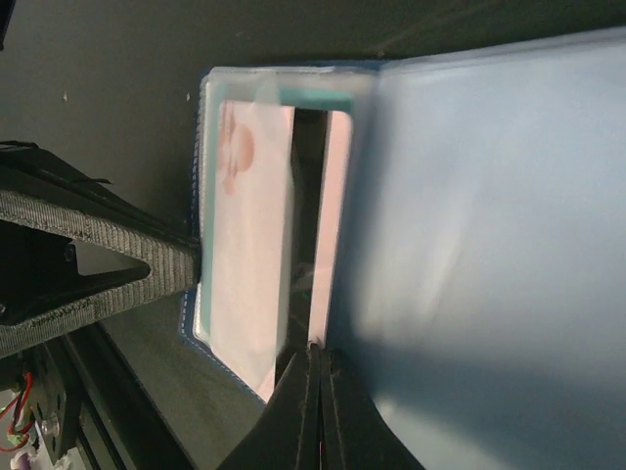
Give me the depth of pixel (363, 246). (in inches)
3.7 inches
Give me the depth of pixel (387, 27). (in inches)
3.7 inches
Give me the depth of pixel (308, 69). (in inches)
3.8 inches
